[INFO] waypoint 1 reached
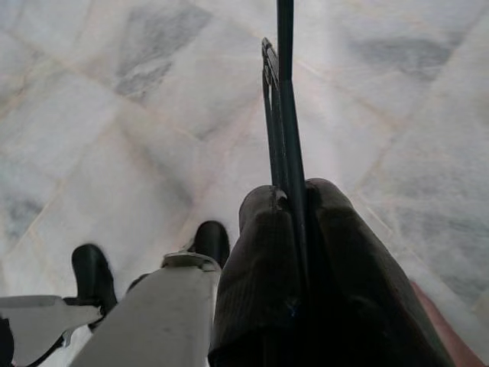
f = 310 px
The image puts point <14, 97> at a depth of 68.6 centimetres.
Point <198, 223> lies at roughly 65.4 centimetres from the camera.
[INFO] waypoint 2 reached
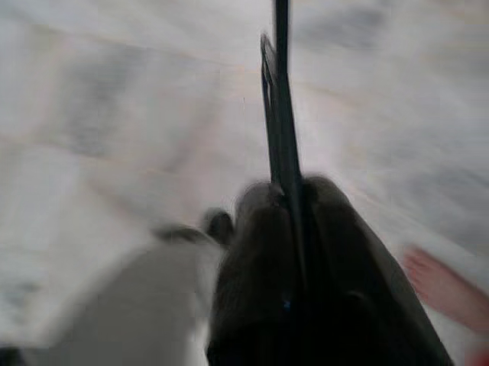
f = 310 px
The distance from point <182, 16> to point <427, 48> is 56.5 centimetres.
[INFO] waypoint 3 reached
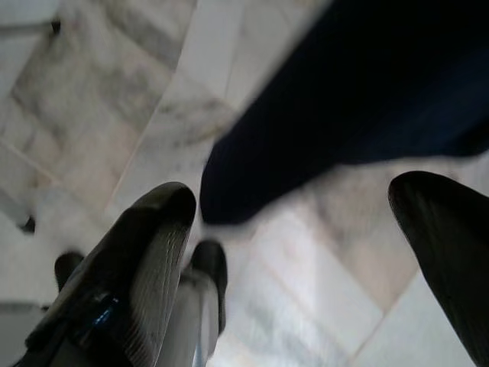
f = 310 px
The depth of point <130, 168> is 65.3 centimetres.
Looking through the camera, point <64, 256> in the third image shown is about 62.2 centimetres away.
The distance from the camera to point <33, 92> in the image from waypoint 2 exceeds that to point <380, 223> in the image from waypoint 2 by 13.4 centimetres.
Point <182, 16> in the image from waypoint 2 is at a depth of 68.6 centimetres.
